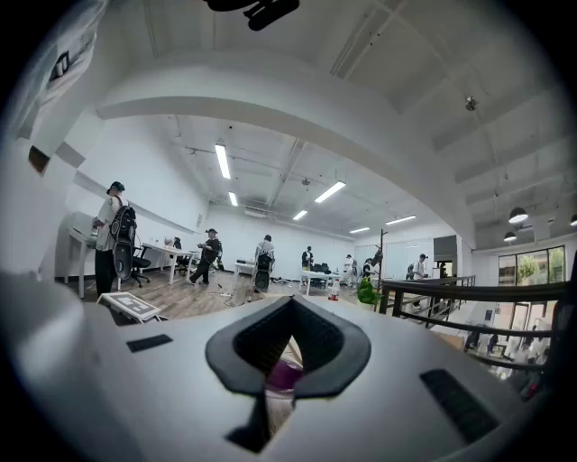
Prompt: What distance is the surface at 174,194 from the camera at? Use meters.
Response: 3.20 m

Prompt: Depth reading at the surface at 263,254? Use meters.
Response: 2.85 m

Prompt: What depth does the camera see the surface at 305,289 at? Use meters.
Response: 4.85 m

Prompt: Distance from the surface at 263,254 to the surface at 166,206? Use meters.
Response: 3.08 m

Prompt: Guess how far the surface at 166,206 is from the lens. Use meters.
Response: 2.96 m

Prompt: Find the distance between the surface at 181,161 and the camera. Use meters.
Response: 3.10 m

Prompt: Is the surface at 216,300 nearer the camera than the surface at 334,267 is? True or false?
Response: true

